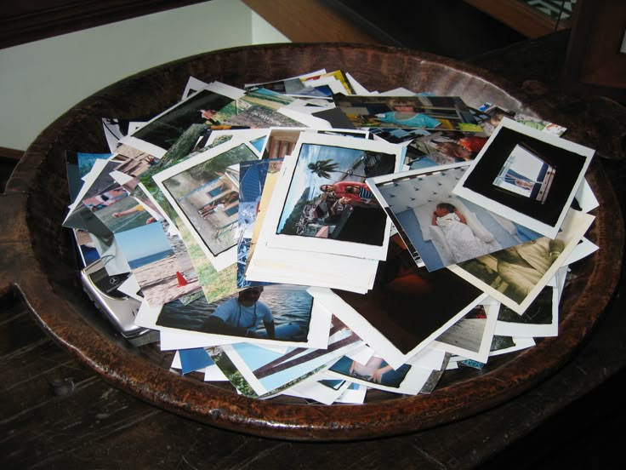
What is the depth value of the photo of sleeping baby at (446, 219) in centimetres?
54.3
How far into the scene is the pile of photographs at (335, 232), counting from the camera in centimetres?
52.8
The photo of palm tree at (335, 194) is how far from the camera in centimetres?
54.8
what is distance of the photo of ocean water at (270, 296) to the camera
Answer in centimetres.
51.2
